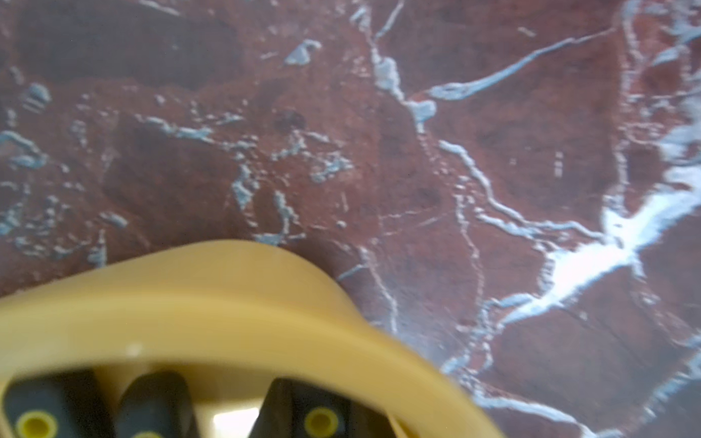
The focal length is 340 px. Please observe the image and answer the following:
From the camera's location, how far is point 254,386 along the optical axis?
93 millimetres

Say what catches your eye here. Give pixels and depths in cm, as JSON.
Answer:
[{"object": "file", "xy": [320, 427], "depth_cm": 7.9}]

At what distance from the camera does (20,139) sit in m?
0.078

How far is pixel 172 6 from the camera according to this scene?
0.261 ft

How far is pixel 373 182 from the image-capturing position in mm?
100

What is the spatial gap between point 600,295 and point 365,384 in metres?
0.089

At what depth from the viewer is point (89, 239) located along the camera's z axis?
0.281 ft

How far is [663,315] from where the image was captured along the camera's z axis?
0.133 meters

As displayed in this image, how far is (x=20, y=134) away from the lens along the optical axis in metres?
0.077

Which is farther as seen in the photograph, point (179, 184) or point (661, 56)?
point (661, 56)

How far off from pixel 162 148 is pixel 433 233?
0.081m

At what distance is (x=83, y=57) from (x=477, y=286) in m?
0.127

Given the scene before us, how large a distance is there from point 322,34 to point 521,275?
93 millimetres

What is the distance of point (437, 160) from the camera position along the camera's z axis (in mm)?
103

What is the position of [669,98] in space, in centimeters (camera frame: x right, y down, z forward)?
(10.0, -3.6, 11.6)

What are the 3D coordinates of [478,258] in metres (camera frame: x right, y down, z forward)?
(0.040, 0.011, 0.113)

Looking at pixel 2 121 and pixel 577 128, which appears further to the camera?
pixel 577 128
